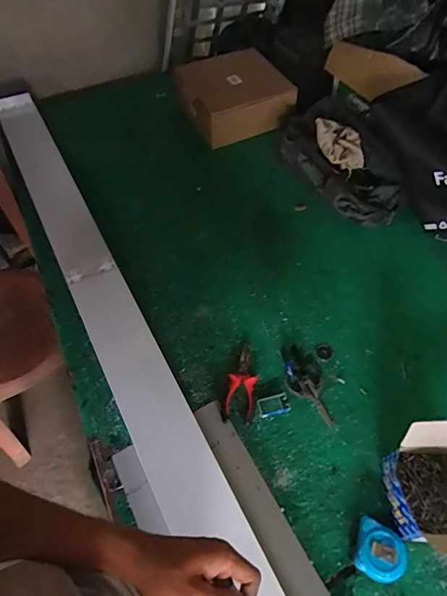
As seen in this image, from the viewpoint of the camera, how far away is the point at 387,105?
88.5 centimetres

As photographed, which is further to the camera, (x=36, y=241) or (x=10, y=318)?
(x=36, y=241)

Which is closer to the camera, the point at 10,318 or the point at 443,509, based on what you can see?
the point at 443,509

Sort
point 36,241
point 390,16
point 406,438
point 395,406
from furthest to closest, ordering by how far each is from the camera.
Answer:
point 36,241
point 390,16
point 395,406
point 406,438

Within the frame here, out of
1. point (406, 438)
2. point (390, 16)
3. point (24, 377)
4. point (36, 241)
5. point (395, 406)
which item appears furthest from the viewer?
point (36, 241)

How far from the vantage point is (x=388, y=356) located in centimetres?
77.9

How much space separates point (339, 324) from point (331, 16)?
705mm

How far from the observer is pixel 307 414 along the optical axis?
0.72 metres

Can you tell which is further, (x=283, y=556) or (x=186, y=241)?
(x=186, y=241)

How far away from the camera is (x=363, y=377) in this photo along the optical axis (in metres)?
0.76

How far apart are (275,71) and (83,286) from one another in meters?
0.81

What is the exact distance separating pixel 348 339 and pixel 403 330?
10.7 cm

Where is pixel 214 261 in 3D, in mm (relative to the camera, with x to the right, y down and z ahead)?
(-20, -81, 923)

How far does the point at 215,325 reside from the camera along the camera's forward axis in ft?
2.72

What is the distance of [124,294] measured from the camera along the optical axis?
85.3 cm

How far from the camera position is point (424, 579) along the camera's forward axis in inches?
23.09

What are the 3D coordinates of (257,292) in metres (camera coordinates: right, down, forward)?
(0.072, -0.011, 0.871)

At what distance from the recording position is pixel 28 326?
1061 millimetres

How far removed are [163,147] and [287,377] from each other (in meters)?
0.74

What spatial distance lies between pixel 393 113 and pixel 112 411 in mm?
834

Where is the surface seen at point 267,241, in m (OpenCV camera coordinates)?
(0.102, -0.129, 0.952)

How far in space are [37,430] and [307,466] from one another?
3.338ft

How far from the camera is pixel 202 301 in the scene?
0.85 metres
